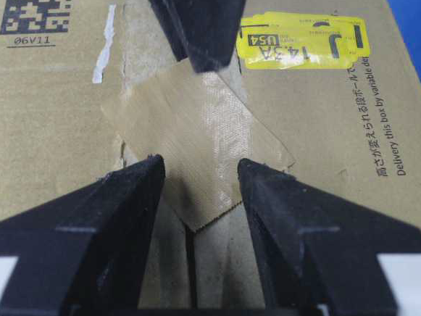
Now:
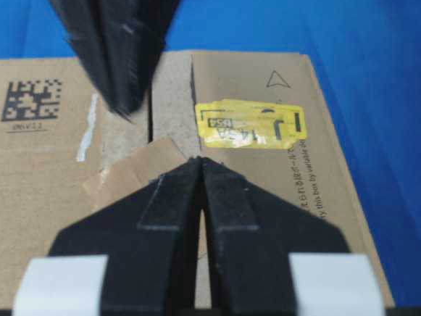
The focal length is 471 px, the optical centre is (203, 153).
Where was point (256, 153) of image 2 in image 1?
[309, 74]
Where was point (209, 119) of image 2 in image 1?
[250, 36]
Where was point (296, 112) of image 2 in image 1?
[356, 25]
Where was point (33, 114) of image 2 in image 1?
[39, 27]
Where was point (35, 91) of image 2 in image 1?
[40, 0]
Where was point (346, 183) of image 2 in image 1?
[420, 110]
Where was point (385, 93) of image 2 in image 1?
out of view
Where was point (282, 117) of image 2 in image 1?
[340, 31]
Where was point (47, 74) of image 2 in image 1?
out of view
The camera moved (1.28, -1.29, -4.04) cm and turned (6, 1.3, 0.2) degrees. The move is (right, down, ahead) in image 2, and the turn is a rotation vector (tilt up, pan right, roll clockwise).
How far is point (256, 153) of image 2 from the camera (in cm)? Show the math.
Match in image 1: (309, 74)
Lens distortion: small
Without the rotation = (309, 74) rotated by (-6, -1.3, -0.2) degrees = (296, 124)
Disparity in x = 296 - 256 = 40 px
Pixels from centre = 296 - 203 = 93 px
Depth = (focal length * move right - pixels from centre * move ahead) / disparity = (471 * 1.28 - 93 * (-4.04)) / 40 = (602.88 - (-375.72)) / 40 = 978.6 / 40 = 24.5 cm
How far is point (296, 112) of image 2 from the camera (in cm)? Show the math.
Match in image 1: (356, 25)
Lens distortion: small
Without the rotation = (356, 25) rotated by (-6, -1.3, -0.2) degrees = (341, 77)
Disparity in x = 341 - 296 = 45 px
Pixels from centre = 341 - 203 = 138 px
Depth = (focal length * move right - pixels from centre * move ahead) / disparity = (471 * 1.28 - 138 * (-4.04)) / 45 = (602.88 - (-557.52)) / 45 = 1160.4 / 45 = 25.8 cm
